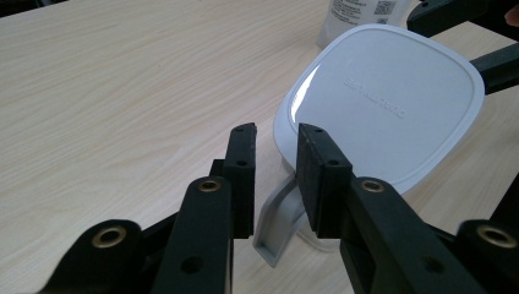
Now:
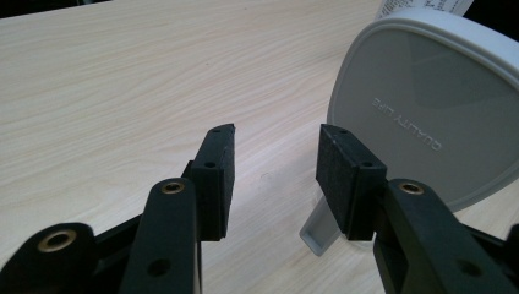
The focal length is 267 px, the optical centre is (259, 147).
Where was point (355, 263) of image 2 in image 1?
[318, 267]
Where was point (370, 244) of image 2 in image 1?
[334, 244]
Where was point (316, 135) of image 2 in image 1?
[275, 132]
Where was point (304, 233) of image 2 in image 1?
[257, 245]
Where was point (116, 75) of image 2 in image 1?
[60, 88]
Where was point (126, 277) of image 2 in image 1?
on the gripper
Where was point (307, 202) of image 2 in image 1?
hidden
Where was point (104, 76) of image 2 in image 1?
[46, 91]
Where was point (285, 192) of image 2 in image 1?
hidden
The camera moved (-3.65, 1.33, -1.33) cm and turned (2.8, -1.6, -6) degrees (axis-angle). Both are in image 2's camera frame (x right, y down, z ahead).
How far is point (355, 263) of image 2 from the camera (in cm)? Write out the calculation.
Same point in image 1: (318, 267)
Lens distortion: small
Without the rotation = (318, 267) rotated by (-2.8, 1.6, 6) degrees = (313, 290)
Shift in x = 313 - 355 = -42 px
Pixels from centre = 313 - 259 = 54 px
Depth = (focal length · move right - pixels from centre · move ahead) / shift = (267 · (-3.65) - 54 · (-1.33)) / (-42) = (-974.55 - (-71.82)) / (-42) = -902.73 / (-42) = 21.5 cm
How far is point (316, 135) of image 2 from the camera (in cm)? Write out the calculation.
Same point in image 1: (275, 132)
Lens distortion: small
Without the rotation = (275, 132) rotated by (-2.8, 1.6, 6) degrees = (283, 147)
Shift in x = 283 - 316 = -33 px
Pixels from centre = 283 - 259 = 24 px
Depth = (focal length · move right - pixels from centre · move ahead) / shift = (267 · (-3.65) - 24 · (-1.33)) / (-33) = (-974.55 - (-31.92)) / (-33) = -942.63 / (-33) = 28.6 cm
